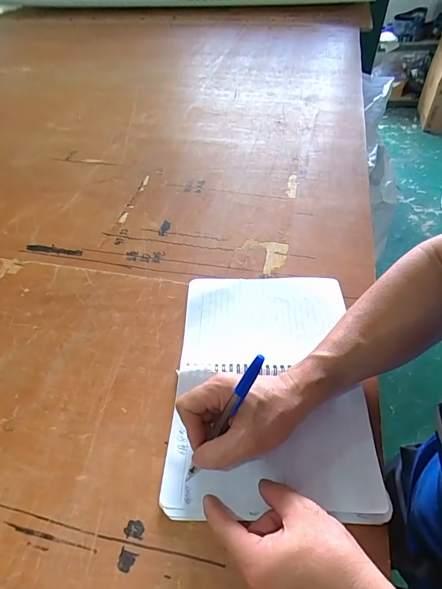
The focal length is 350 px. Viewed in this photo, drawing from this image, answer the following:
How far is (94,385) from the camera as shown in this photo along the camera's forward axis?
406 millimetres

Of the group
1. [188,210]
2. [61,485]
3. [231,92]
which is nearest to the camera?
[61,485]

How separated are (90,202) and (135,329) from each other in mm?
295

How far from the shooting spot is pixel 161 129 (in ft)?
2.54

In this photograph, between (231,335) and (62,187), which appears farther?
(62,187)

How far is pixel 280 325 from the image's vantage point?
442 millimetres

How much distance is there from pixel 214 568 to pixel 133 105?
3.123 feet

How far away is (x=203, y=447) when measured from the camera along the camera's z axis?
1.004ft

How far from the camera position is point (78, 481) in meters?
0.34

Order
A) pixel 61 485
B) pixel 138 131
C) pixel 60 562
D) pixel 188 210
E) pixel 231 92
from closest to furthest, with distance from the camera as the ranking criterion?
pixel 60 562
pixel 61 485
pixel 188 210
pixel 138 131
pixel 231 92

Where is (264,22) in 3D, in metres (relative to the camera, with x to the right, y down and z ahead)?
(0.158, -0.979, 1.246)

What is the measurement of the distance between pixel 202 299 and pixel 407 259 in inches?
9.80

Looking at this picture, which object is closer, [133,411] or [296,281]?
[133,411]

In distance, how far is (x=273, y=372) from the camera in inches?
15.70

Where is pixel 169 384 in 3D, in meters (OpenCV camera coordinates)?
(-0.060, 0.105, 0.405)

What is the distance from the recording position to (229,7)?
1.28 meters

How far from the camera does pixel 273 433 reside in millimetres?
305

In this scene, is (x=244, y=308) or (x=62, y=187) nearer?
(x=244, y=308)

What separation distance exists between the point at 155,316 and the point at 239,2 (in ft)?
4.57

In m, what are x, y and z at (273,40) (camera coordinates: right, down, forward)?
(0.175, -0.850, 1.162)

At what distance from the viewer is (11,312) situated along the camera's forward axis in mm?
480

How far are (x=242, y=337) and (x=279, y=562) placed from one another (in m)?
0.23

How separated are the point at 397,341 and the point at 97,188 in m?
0.56
